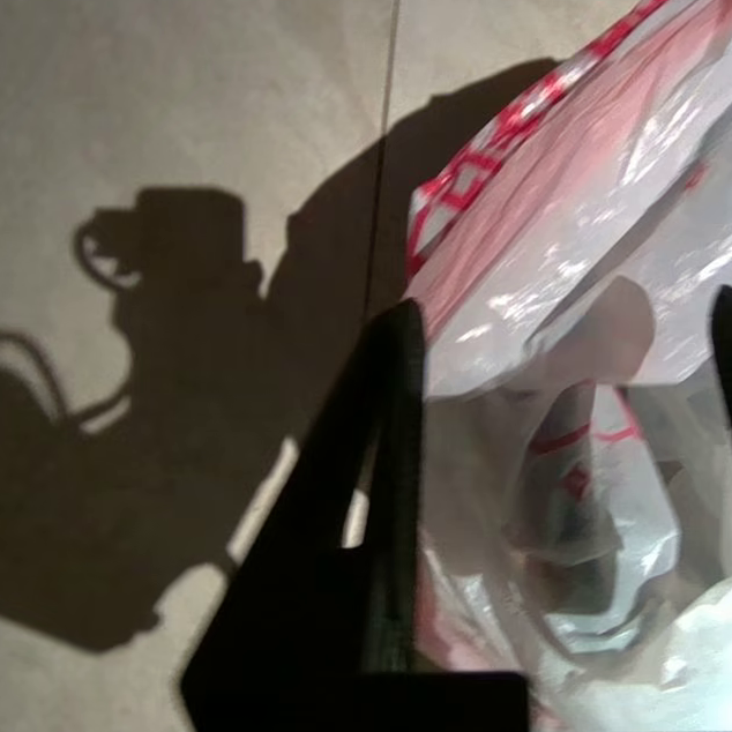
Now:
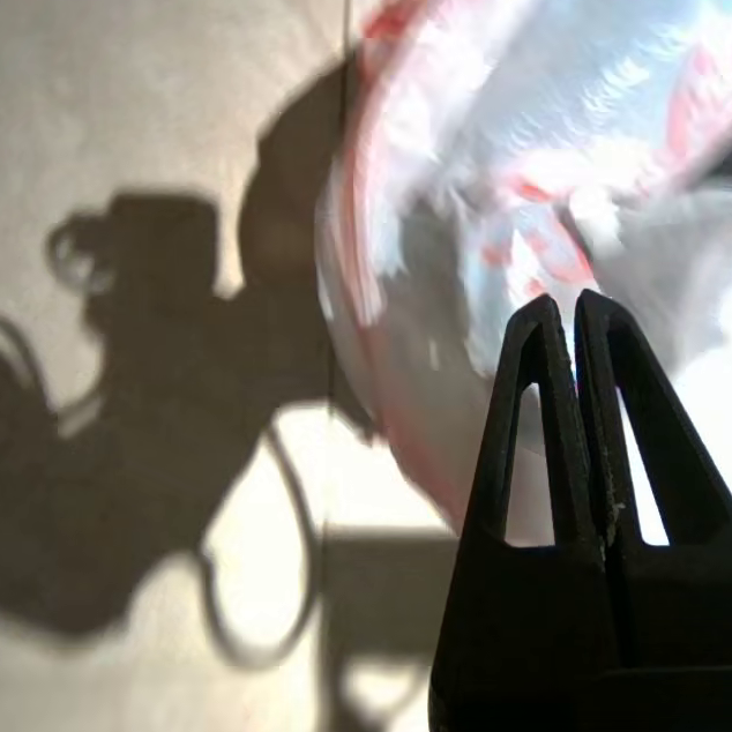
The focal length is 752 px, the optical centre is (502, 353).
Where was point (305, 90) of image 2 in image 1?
[340, 166]
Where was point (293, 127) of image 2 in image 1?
[327, 199]
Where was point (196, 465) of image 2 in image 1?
[210, 537]
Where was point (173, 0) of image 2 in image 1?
[214, 66]
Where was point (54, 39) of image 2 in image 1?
[93, 102]
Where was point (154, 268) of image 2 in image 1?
[178, 334]
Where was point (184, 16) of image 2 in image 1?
[223, 83]
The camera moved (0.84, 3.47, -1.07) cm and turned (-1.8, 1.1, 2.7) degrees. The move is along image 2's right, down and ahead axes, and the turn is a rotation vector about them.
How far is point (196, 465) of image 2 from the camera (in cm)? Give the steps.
Same point in image 1: (210, 537)
Lens distortion: small
Corrected for the turn = (210, 537) rotated by (1.8, -1.1, -2.7) degrees = (204, 527)
Shift in y = 527 - 465 = 62 px
Pixels from centre = 527 - 353 = 174 px
Depth = (focal length * move down - pixels from centre * move ahead) / shift = (752 * 3.47 - 174 * (-1.07)) / 62 = (2609.44 - (-186.18)) / 62 = 2795.62 / 62 = 45.1 cm
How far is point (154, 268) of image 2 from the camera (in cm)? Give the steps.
Same point in image 1: (178, 334)
Lens distortion: small
Corrected for the turn = (178, 334) rotated by (1.8, -1.1, -2.7) degrees = (159, 326)
Shift in y = 326 - 268 = 58 px
Pixels from centre = 326 - 353 = -27 px
Depth = (focal length * move down - pixels from centre * move ahead) / shift = (752 * 3.47 - (-27) * (-1.07)) / 58 = (2609.44 - 28.89) / 58 = 2580.55 / 58 = 44.5 cm
